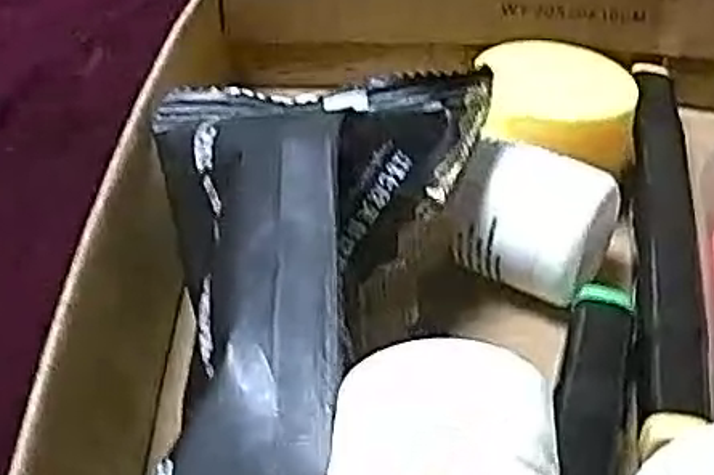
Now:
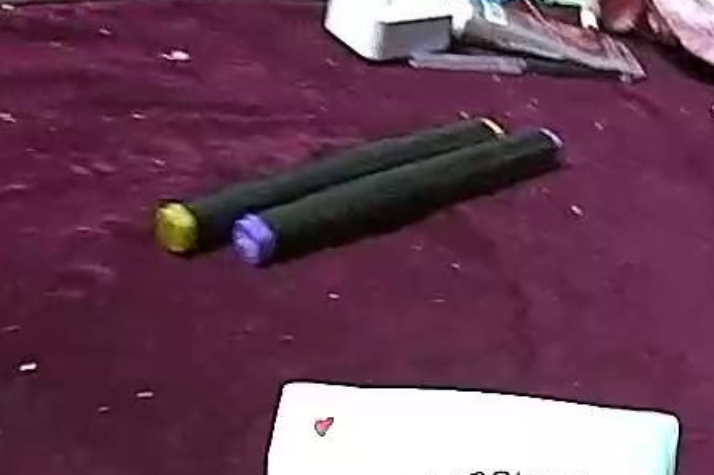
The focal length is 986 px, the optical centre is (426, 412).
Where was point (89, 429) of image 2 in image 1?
out of view
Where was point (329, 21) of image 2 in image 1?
out of view
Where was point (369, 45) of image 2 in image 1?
out of view
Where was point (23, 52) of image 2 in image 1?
out of view
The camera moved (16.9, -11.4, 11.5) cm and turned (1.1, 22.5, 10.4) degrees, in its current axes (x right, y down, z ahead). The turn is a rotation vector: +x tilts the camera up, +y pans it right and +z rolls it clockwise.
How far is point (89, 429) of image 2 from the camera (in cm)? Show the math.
Same point in image 1: out of view, so can't triangulate
Depth by eye: about 23.5 cm
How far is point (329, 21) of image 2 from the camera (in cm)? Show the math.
Same point in image 1: out of view, so can't triangulate
Depth by eye: about 41.1 cm
